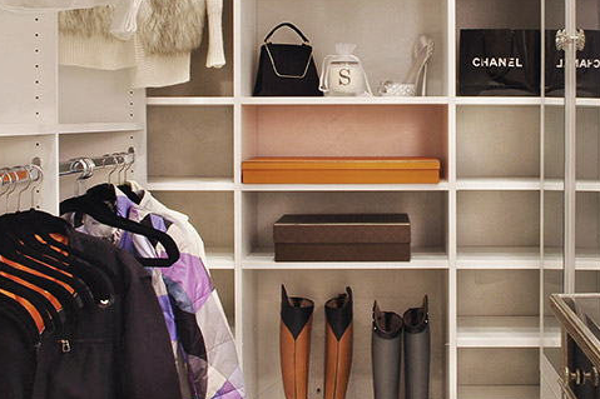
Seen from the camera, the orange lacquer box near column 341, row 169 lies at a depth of 2.51 m.
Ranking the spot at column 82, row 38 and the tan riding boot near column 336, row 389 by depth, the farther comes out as the tan riding boot near column 336, row 389.
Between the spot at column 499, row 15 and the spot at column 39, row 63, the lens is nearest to the spot at column 39, row 63.
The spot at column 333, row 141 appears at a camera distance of 2.84 m.
